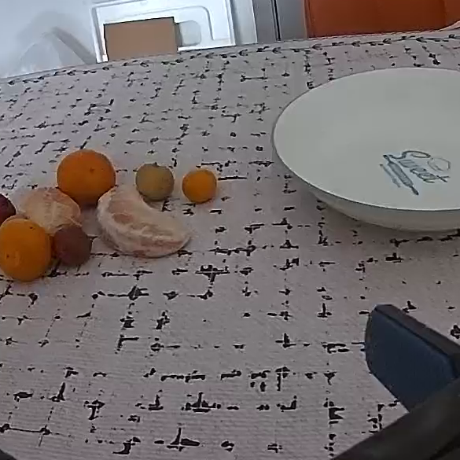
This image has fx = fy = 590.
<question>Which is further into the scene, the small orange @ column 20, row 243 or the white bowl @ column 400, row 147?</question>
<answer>white bowl</answer>
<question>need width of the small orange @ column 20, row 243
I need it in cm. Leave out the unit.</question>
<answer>4.2</answer>
